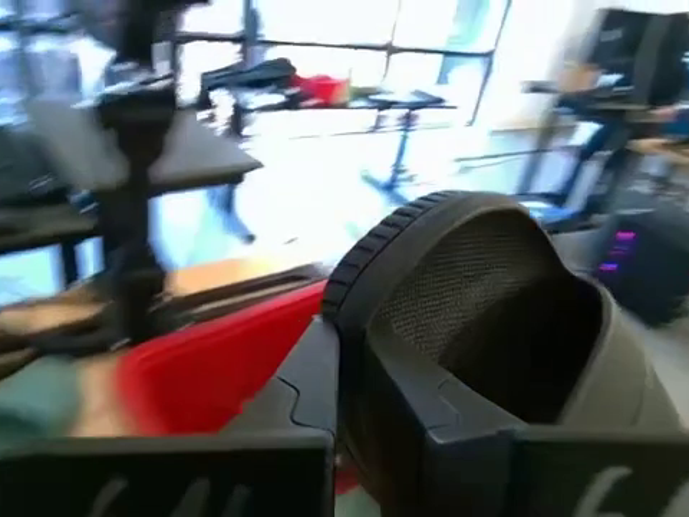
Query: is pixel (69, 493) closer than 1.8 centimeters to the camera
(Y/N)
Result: N
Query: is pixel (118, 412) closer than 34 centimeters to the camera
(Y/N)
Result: N
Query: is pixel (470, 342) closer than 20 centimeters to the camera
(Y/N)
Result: Y
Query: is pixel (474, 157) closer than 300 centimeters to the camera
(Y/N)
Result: N
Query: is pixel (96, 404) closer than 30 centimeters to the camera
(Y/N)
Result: N
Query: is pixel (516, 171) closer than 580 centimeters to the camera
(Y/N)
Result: Y
